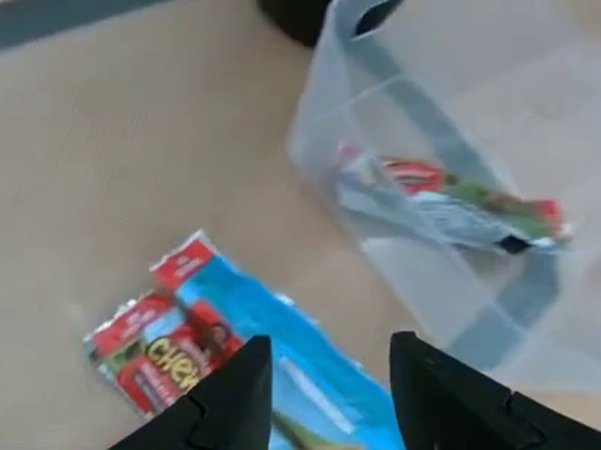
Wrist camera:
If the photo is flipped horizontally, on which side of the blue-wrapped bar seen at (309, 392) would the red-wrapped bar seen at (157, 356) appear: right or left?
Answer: right
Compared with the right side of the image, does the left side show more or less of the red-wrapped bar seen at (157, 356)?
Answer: more
